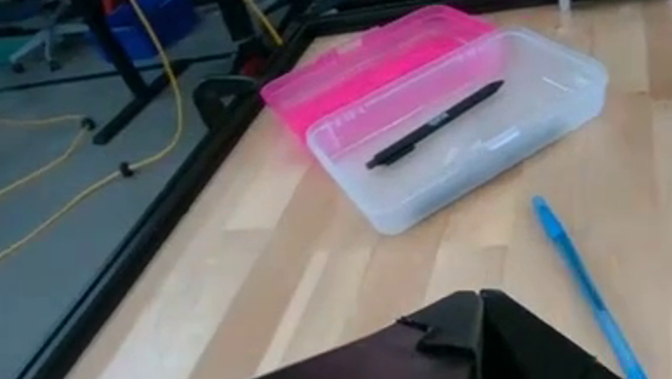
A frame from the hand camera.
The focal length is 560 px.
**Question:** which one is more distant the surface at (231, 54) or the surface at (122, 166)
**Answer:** the surface at (231, 54)

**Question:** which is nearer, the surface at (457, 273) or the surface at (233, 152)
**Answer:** the surface at (457, 273)

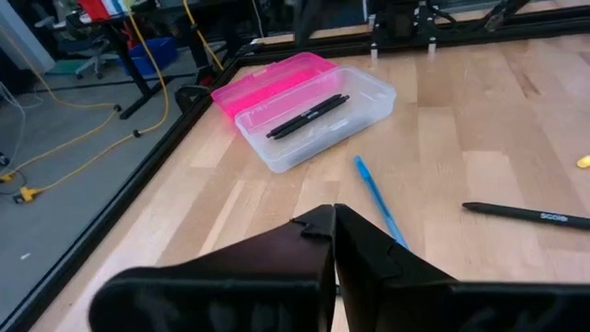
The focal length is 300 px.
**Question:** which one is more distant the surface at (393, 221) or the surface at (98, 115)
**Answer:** the surface at (98, 115)

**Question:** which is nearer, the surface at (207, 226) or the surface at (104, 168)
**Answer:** the surface at (207, 226)

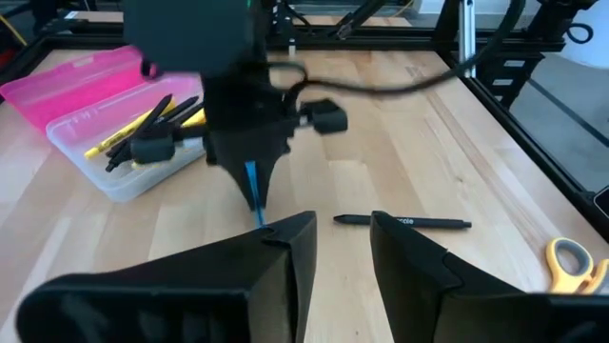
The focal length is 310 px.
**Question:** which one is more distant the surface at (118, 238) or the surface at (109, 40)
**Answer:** the surface at (109, 40)

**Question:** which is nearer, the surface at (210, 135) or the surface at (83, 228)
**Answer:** the surface at (210, 135)

